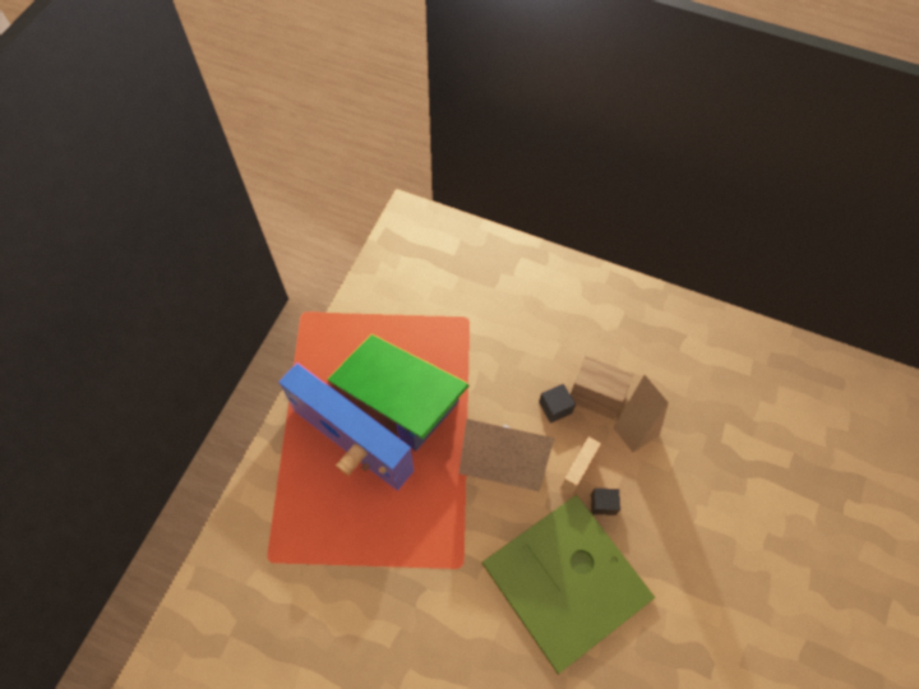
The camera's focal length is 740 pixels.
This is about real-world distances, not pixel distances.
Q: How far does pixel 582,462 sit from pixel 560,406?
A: 3.5 inches.
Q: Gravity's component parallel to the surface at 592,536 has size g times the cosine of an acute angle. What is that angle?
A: 90°.
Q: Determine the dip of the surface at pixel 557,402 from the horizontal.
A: 1°.
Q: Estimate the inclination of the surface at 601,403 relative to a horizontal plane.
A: 90°.
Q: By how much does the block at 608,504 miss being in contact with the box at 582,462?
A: 0.8 inches.
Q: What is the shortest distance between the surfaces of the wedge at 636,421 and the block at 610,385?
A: 0.4 inches.
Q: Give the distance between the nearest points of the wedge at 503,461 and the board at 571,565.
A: 1.3 inches.
